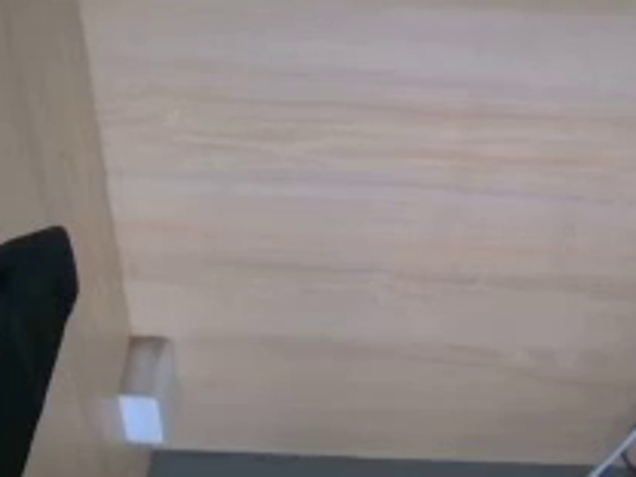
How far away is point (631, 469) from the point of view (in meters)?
1.195

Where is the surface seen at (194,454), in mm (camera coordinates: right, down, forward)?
(-147, 265, 1215)

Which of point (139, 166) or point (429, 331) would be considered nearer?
point (139, 166)

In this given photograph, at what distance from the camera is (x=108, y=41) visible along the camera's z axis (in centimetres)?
82.0

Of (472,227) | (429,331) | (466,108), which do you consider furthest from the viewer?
(429,331)

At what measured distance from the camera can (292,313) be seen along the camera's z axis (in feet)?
3.416

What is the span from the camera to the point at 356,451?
3.972ft

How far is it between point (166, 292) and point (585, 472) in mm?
560

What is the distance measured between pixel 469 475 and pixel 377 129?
0.512 metres

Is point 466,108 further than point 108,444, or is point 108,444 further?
point 108,444

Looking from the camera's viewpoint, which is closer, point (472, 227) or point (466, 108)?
point (466, 108)

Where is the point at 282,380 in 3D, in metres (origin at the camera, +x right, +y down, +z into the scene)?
(-0.036, 0.163, 1.118)

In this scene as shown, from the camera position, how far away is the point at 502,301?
1.025 metres

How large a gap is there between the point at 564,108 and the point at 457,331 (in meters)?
0.296

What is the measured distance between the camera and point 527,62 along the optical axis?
0.830 m

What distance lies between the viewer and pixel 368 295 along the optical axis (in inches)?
40.20

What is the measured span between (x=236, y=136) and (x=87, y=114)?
0.127 metres

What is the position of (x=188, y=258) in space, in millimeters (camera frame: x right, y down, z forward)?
(-123, 23, 990)

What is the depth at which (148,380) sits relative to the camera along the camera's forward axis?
3.395 feet

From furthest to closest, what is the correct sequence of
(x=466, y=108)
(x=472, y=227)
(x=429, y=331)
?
1. (x=429, y=331)
2. (x=472, y=227)
3. (x=466, y=108)

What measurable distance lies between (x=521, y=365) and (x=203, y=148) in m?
0.440

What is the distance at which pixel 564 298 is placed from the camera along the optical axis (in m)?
1.019

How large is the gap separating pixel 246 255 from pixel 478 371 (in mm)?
305
